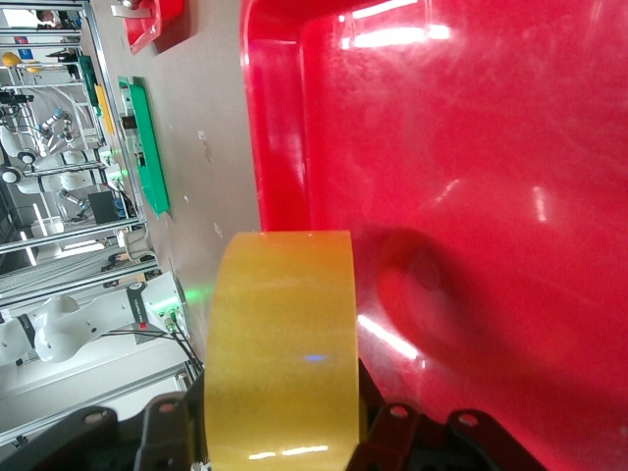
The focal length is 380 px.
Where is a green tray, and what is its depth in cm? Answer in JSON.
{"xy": [149, 167], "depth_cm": 89.3}
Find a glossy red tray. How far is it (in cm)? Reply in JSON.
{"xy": [452, 131], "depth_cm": 14.5}
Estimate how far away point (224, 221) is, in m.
0.491
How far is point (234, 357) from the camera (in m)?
0.125
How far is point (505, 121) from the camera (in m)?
0.125
